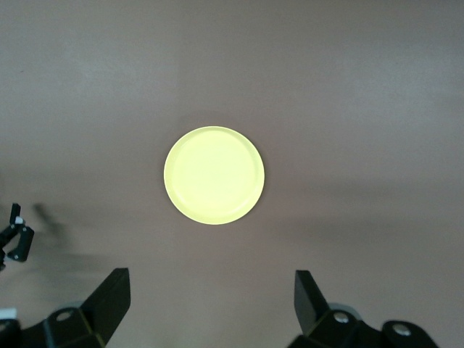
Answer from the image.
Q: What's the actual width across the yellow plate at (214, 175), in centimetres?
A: Approx. 18.6 centimetres
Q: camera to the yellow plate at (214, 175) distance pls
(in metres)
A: Approx. 0.525 metres
